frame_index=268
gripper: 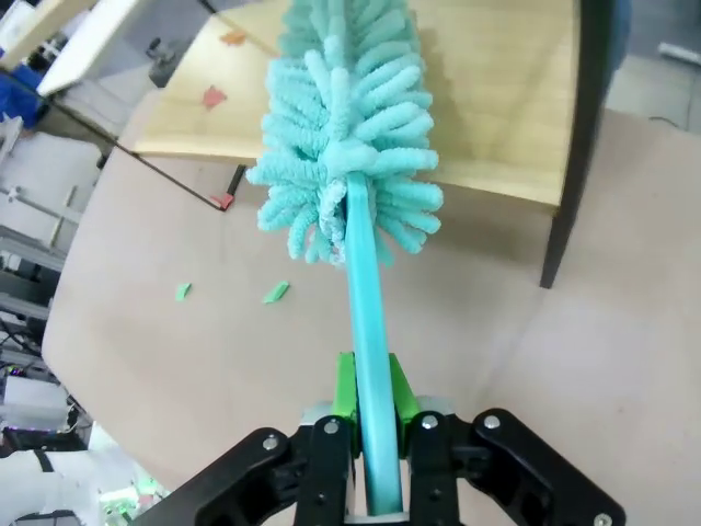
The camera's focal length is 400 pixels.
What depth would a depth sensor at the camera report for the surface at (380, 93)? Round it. 15 cm
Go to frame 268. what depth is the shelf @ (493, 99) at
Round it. 22 cm
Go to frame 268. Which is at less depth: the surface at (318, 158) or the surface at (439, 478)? The surface at (439, 478)
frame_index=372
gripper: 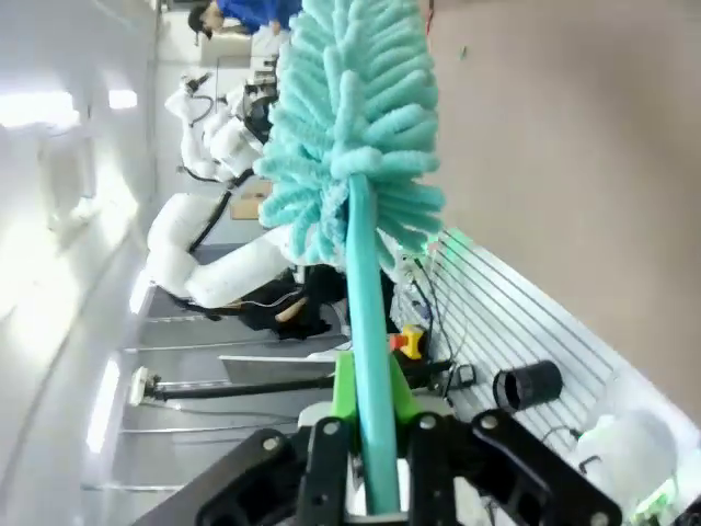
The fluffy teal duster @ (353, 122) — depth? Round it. 15 cm
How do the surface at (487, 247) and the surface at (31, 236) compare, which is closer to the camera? The surface at (487, 247)
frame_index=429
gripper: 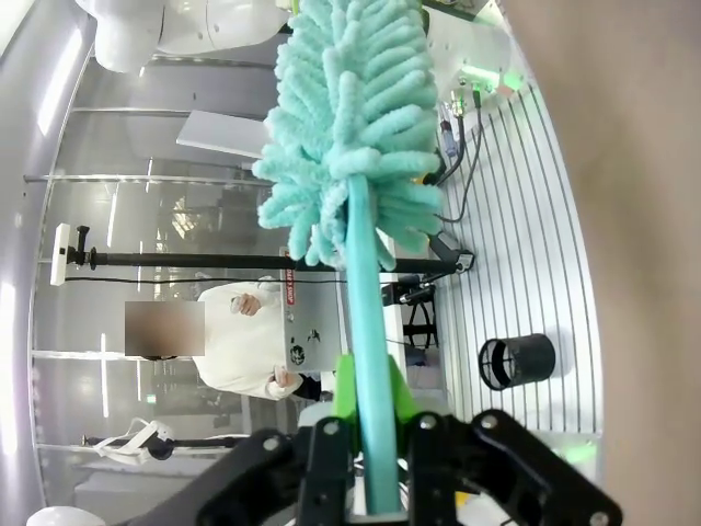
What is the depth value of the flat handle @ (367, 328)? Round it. 12 cm
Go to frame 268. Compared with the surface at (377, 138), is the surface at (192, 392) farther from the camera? Yes
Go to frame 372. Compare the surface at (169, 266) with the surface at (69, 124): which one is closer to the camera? The surface at (169, 266)
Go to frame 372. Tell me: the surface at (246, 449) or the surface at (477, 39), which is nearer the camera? The surface at (246, 449)
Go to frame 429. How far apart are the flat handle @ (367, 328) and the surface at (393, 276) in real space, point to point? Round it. 74 cm
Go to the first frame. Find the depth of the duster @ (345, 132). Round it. 15 cm
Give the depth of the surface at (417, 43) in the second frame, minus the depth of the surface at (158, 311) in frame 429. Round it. -121 cm
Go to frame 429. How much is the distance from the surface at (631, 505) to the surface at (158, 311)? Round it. 151 cm
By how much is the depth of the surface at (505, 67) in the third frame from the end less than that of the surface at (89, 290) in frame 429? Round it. 195 cm
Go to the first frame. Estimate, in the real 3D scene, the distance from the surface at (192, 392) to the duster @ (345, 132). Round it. 41 cm
